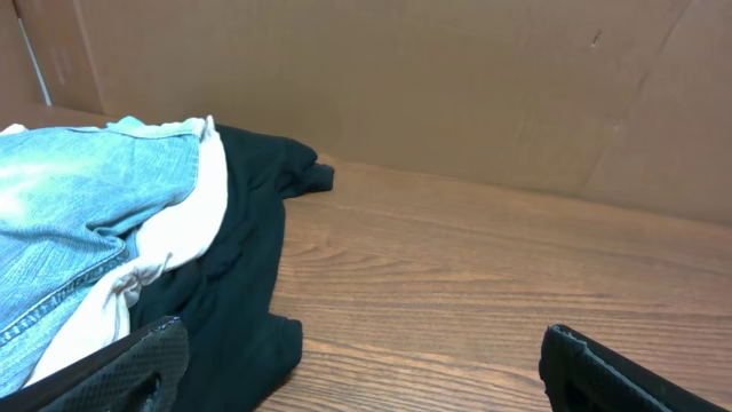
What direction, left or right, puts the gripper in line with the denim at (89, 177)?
Left

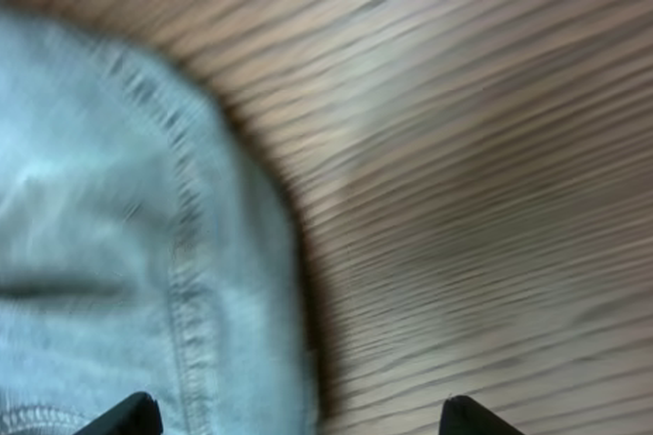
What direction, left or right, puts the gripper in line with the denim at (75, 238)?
Left

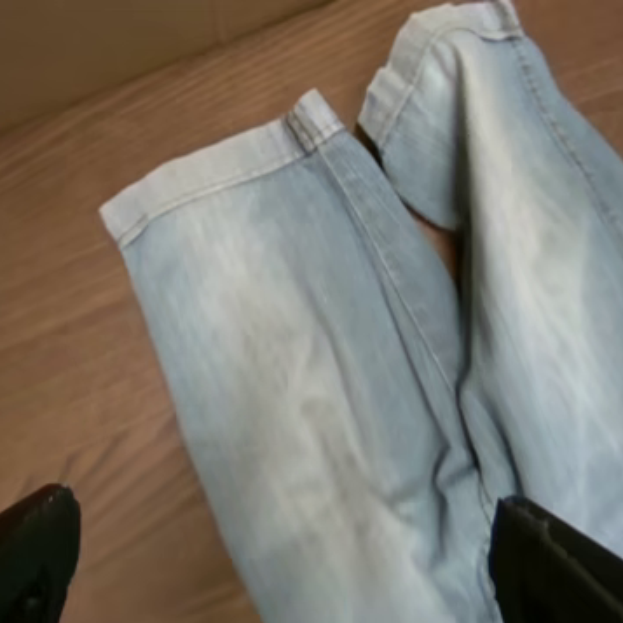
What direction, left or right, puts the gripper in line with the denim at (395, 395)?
Right

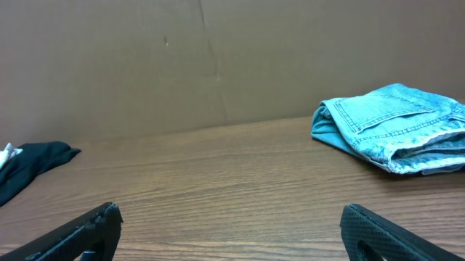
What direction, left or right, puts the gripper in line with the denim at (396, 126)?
Right

